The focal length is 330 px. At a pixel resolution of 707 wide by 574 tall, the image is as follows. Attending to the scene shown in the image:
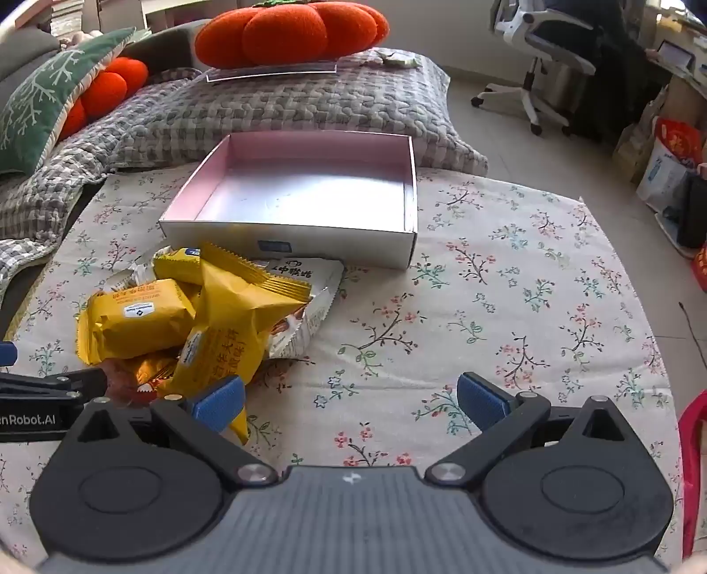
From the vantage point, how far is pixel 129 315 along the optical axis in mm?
194

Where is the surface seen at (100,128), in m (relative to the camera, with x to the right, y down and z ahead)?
(-0.480, -0.330, 0.426)

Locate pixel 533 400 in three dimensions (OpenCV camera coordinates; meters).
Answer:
(0.052, 0.028, 0.080)

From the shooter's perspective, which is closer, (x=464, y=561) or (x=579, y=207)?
(x=464, y=561)

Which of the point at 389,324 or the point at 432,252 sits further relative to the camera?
the point at 432,252

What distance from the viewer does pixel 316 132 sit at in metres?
0.390

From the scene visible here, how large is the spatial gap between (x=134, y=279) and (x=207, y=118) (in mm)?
295

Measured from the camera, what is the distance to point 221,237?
0.289m

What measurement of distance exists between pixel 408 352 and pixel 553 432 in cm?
17.9

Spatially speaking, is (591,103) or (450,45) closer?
(591,103)

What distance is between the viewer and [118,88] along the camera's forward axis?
463mm

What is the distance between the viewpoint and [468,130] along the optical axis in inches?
48.95

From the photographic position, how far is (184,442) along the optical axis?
2.50 inches

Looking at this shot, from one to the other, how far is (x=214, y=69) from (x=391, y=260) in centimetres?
51.4

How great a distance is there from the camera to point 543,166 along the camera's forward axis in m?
1.119

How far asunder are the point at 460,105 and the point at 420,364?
1680 millimetres

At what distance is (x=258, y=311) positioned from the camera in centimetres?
17.4

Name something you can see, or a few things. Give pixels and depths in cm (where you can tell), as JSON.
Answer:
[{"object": "office chair", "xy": [543, 44]}, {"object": "cloth", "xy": [507, 309], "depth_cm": 28.1}]
